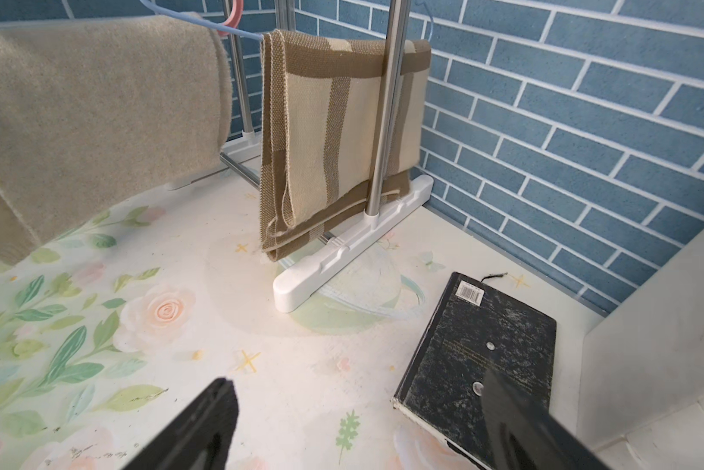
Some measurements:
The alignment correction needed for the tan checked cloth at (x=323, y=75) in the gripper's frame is 33 mm left and 79 mm up.
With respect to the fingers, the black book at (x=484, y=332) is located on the right.
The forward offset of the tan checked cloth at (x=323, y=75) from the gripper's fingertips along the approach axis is 277 mm.
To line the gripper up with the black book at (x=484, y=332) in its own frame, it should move 175 mm right and 211 mm down.
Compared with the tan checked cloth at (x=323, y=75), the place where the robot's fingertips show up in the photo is lower.
